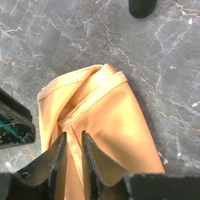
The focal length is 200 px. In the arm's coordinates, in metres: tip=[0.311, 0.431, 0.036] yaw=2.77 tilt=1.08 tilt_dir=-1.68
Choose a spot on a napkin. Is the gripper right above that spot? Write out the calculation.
Napkin: at (108, 113)
Spot straight below the gripper: (87, 137)
Offset right in the picture ~ 0.022 m
Offset up in the picture ~ 0.017 m
Picture right, in the arm's axes = (cos(yaw), sin(yaw)) = (cos(2.77), sin(2.77)) = (-0.932, 0.363)
Picture up, in the arm's axes = (-sin(yaw), cos(yaw)) = (-0.363, -0.932)
Move = offset right * picture right + offset up * picture up = 0.022 * (-0.932, 0.363) + 0.017 * (-0.363, -0.932) = (-0.027, -0.008) m
Goal = tip + move = (0.311, 0.431) + (-0.027, -0.008) = (0.284, 0.423) m
Distance to move = sqrt((-0.027)**2 + (-0.008)**2) = 0.028 m
Lined up (within 0.02 m)? 0.028 >= 0.02, so no
